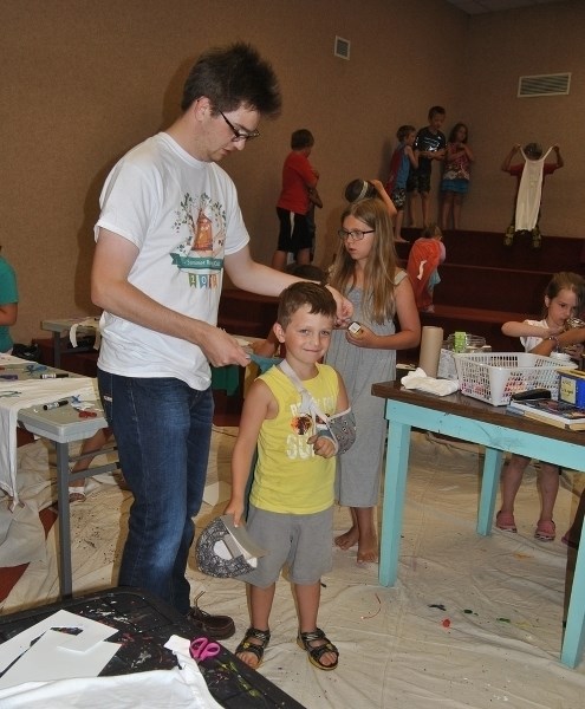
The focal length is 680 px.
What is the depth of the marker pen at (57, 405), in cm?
253.3
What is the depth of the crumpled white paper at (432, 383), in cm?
247.9
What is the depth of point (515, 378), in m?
2.406
